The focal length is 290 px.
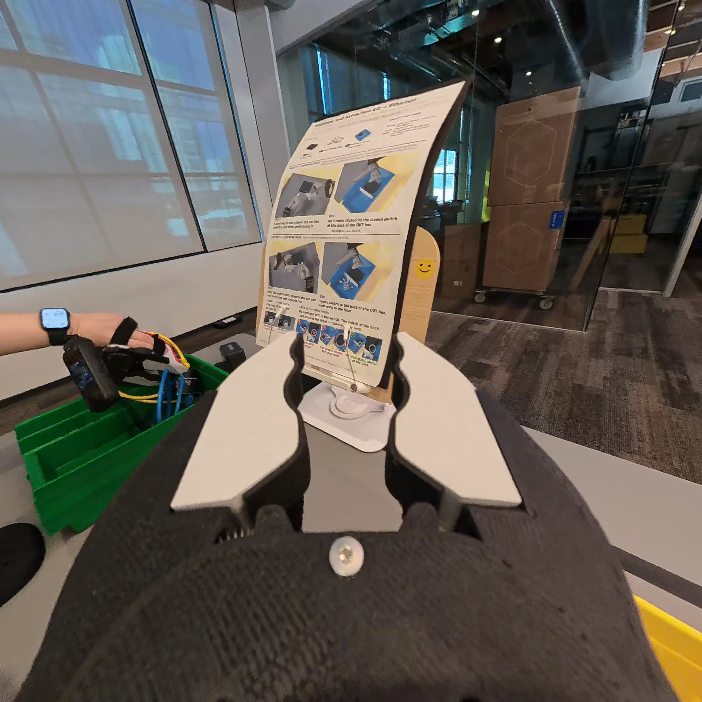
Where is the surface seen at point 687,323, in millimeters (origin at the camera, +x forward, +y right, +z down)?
(2293, 2620, -218)

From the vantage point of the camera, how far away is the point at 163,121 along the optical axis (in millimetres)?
2569

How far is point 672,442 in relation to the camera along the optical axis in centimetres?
131.1

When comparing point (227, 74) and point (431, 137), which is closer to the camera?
point (431, 137)

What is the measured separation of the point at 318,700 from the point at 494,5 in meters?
5.354

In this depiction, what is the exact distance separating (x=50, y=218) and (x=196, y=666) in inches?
126.35

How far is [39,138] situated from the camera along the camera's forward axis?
2.047 m

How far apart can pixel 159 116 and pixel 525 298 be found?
3.818 m

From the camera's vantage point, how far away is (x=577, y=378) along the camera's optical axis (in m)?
1.783

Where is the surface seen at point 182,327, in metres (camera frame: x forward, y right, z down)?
(2.964, -1.695, -0.241)

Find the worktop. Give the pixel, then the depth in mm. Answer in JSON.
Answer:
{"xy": [592, 478], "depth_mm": 412}

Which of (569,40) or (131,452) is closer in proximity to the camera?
(131,452)

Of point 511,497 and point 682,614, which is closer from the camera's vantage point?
point 511,497

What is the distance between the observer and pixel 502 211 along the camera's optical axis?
258.0 cm

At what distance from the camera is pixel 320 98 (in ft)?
12.444

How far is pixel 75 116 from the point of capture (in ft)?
7.072

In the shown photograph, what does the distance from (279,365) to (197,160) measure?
3599 millimetres

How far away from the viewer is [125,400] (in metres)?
0.561
